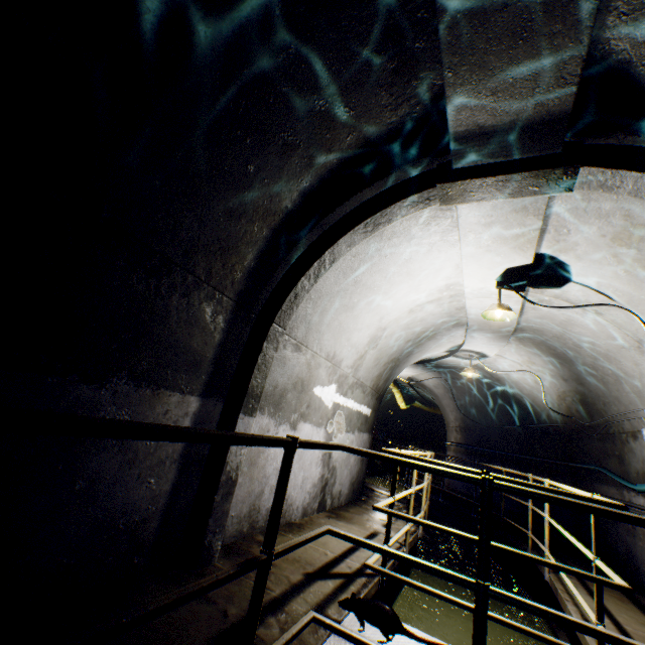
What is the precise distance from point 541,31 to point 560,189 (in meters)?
1.27

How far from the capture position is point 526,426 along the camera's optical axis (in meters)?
8.55

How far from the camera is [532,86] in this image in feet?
7.11

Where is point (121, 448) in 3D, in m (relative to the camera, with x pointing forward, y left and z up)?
(2.26, 1.41, -0.89)

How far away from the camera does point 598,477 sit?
625cm

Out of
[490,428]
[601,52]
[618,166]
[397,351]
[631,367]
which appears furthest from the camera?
[490,428]

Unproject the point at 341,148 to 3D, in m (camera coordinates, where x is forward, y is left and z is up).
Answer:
(2.73, -0.16, 1.47)

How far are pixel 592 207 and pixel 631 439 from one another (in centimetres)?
454

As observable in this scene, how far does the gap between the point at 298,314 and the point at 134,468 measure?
7.24ft

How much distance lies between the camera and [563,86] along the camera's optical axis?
2.13 meters

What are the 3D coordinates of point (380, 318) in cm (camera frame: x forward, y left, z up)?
(540, -97, 6)

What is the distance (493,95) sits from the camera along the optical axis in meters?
2.27

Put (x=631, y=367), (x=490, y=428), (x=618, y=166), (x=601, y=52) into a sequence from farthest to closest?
(x=490, y=428) → (x=631, y=367) → (x=618, y=166) → (x=601, y=52)

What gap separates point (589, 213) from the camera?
10.2 ft

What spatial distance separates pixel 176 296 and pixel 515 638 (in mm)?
6541

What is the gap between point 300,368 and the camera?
4270mm

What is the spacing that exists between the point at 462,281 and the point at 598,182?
2.52 metres

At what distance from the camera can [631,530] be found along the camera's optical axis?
528 centimetres

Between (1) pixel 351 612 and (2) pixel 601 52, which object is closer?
(2) pixel 601 52

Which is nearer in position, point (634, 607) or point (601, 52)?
point (601, 52)

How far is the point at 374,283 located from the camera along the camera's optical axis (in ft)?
14.9

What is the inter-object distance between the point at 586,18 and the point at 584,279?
307 cm
